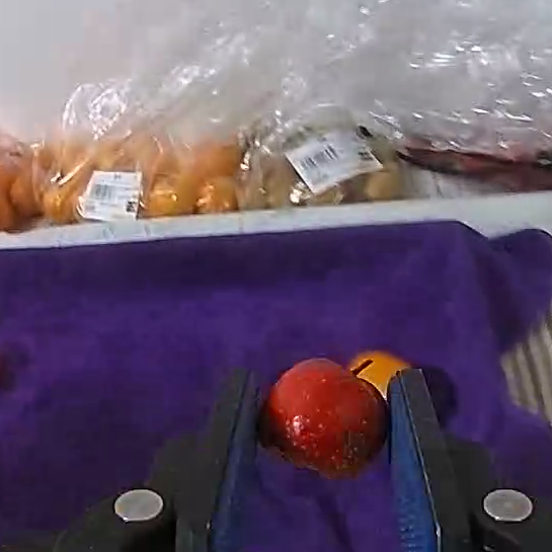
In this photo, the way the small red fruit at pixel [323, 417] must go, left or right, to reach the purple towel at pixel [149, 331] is left.
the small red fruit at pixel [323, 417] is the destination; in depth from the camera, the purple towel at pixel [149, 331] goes closer
